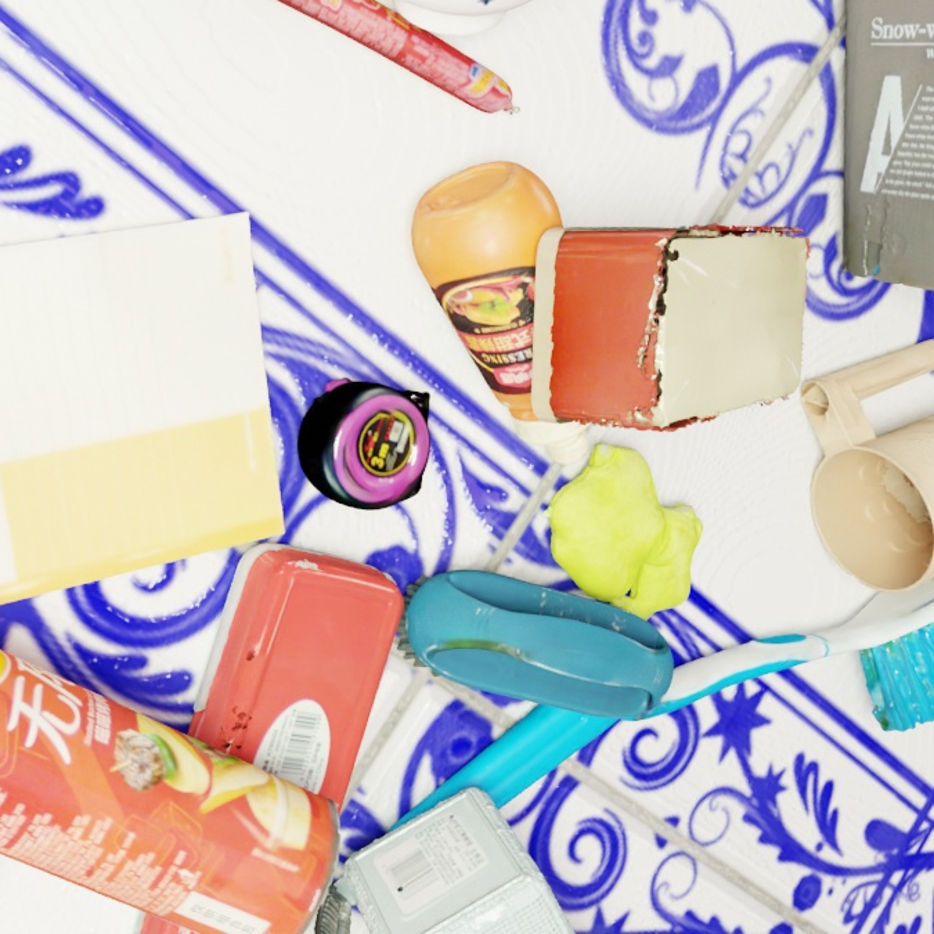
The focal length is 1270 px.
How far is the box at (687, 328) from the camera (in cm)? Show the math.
Opposite edges: (534, 328), (803, 328)
True size across the line of sight ≈ 12.2 cm
Apparent size = 803 − 534 = 269 px
Distance from the camera = focal length × true size ÷ apparent size = 1270 × 12.2 ÷ 269 = 57.6 cm
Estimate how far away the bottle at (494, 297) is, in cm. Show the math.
Opposite edges: (511, 162), (549, 461)
True size across the line of sight ≈ 13.9 cm
Apparent size = √((549 − 511)² + (461 − 162)²) = 301 px
Distance from the camera = focal length × true size ÷ apparent size = 1270 × 13.9 ÷ 301 = 58.6 cm
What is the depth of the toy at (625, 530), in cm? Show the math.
Opposite edges: (568, 481), (683, 601)
True size across the line of sight ≈ 8.5 cm
Apparent size = √((683 − 568)² + (601 − 481)²) = 166 px
Distance from the camera = focal length × true size ÷ apparent size = 1270 × 8.5 ÷ 166 = 65.0 cm
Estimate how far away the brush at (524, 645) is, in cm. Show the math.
Opposite edges: (405, 612), (672, 678)
True size across the line of sight ≈ 13.0 cm
Apparent size = √((672 − 405)² + (678 − 612)²) = 275 px
Distance from the camera = focal length × true size ÷ apparent size = 1270 × 13.0 ÷ 275 = 60.0 cm
